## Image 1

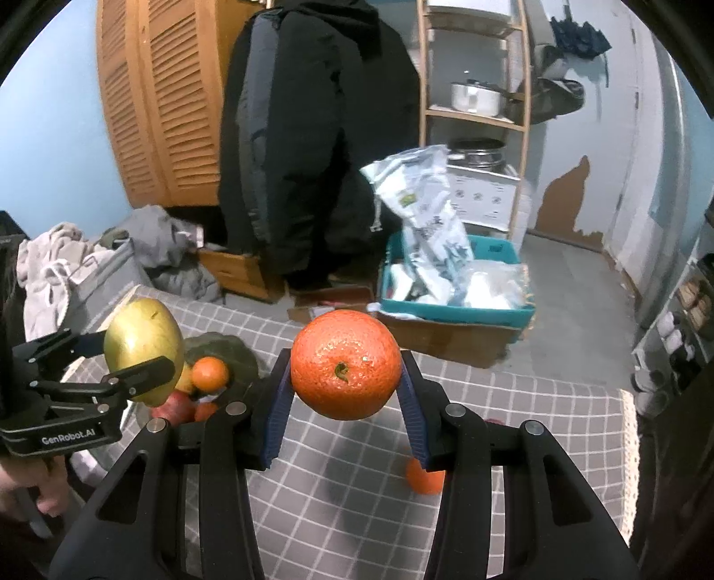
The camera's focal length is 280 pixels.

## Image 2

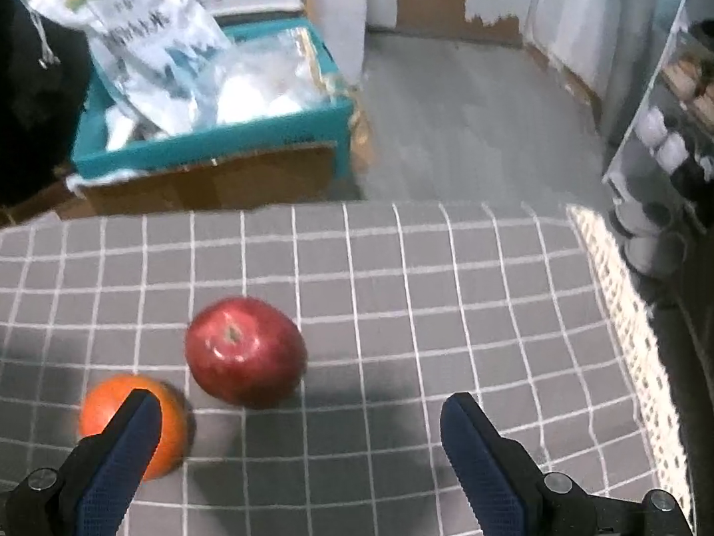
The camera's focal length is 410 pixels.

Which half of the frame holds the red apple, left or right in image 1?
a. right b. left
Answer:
b.
